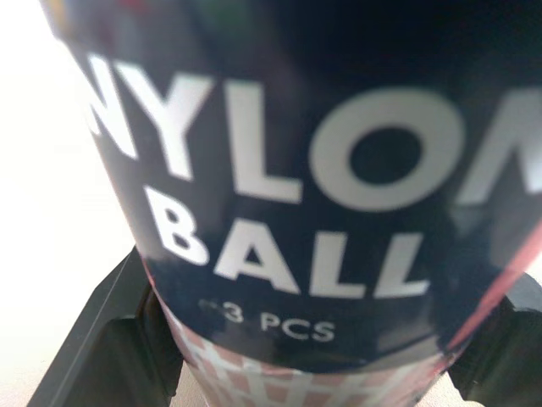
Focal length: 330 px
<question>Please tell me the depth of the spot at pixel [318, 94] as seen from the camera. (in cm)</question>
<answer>3.3 centimetres</answer>
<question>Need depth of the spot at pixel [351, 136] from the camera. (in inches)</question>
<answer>1.4 inches</answer>
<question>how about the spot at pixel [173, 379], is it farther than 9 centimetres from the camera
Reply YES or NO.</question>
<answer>NO</answer>
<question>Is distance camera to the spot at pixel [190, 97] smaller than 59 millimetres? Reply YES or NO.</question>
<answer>YES</answer>
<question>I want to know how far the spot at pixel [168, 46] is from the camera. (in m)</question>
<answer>0.034 metres</answer>
